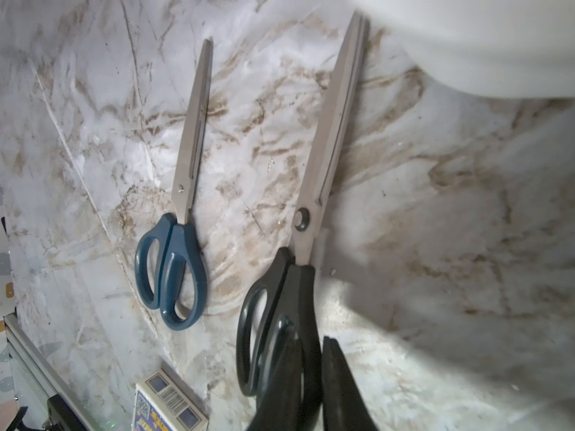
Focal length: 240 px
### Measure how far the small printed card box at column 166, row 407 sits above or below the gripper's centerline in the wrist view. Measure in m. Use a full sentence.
On the wrist cam picture, the small printed card box at column 166, row 407 is away from where the fingers aim, vertically, by 0.106 m down.

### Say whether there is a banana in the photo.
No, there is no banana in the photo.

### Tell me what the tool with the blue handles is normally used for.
It is normally used for cutting things such as paper or fabric.

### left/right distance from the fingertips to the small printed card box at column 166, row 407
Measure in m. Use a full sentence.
Centering the tool tip on the small printed card box at column 166, row 407 calls for a sideways translation of 0.106 m to the left.

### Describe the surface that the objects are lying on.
A marble-patterned surface

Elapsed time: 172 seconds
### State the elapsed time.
172 seconds

